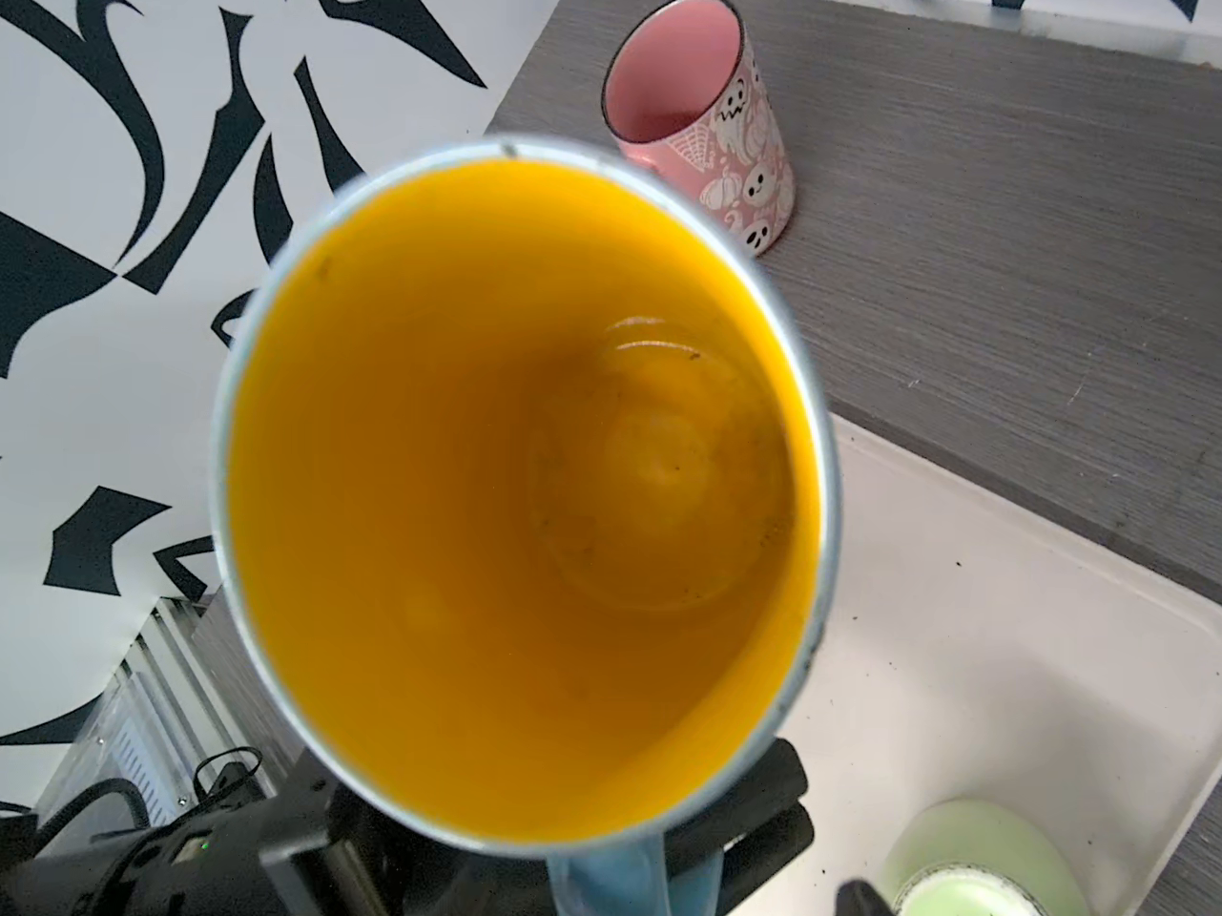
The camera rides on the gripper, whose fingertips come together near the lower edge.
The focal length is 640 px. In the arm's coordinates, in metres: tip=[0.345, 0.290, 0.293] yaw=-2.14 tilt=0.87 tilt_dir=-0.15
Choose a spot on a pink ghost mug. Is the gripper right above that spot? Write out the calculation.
Pink ghost mug: at (714, 146)
Spot straight below the gripper: (785, 854)
Offset right in the image ≈ -0.048 m
Offset up in the image ≈ 0.321 m
Image right, in the arm's axes = (cos(yaw), sin(yaw)) = (cos(-2.14), sin(-2.14)) = (-0.539, -0.842)
Image up, in the arm's axes = (-sin(yaw), cos(yaw)) = (0.842, -0.539)
Move = offset right × image right + offset up × image up = -0.048 × (-0.539, -0.842) + 0.321 × (0.842, -0.539) = (0.296, -0.133) m
New position = tip + move = (0.345, 0.290) + (0.296, -0.133) = (0.641, 0.157) m
Distance to move = √(0.296² + (-0.133)²) = 0.325 m
Lined up (within 0.02 m)? 0.325 ≥ 0.02, so no
